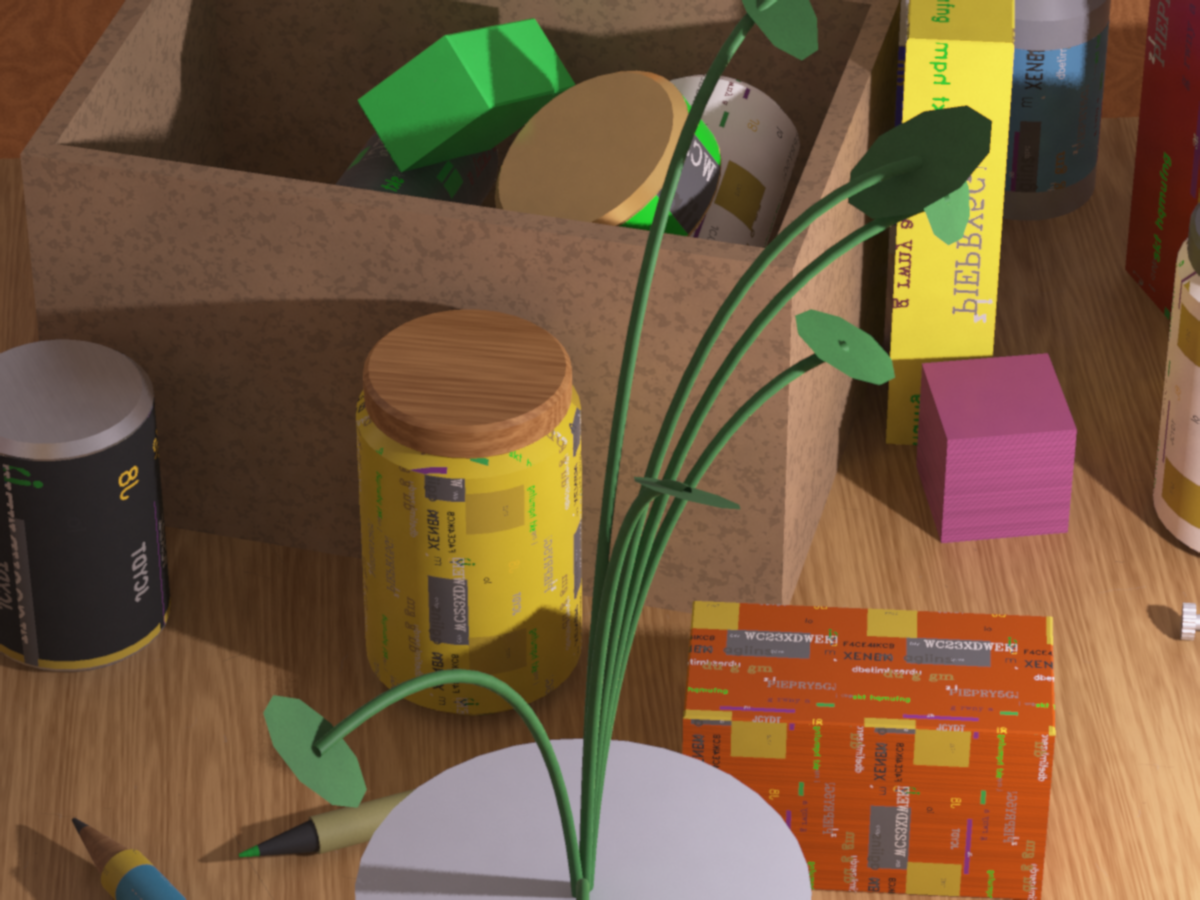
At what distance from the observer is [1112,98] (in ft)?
7.247

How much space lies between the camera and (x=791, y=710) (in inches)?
56.98

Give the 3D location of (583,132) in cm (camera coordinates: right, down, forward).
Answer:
(-0.6, -12.2, 158.5)

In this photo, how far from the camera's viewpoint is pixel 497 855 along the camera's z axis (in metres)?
1.315

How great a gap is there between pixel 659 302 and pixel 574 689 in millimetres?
157

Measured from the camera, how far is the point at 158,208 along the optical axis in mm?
1565

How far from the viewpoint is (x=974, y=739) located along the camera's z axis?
4.730 feet

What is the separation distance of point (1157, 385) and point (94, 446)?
47.2cm

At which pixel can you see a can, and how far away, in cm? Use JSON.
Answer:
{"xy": [79, 508], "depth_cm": 153.6}

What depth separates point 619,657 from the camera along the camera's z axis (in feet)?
4.100

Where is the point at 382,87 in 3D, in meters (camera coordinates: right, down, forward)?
(-0.086, -0.143, 1.631)

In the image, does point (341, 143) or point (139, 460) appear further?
point (341, 143)

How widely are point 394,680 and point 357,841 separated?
83 mm

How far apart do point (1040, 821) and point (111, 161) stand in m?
0.429

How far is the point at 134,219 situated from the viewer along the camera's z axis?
1.571 meters

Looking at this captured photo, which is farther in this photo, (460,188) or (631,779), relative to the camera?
(460,188)

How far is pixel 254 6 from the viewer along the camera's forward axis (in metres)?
1.732

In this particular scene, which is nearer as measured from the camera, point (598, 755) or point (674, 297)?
point (598, 755)
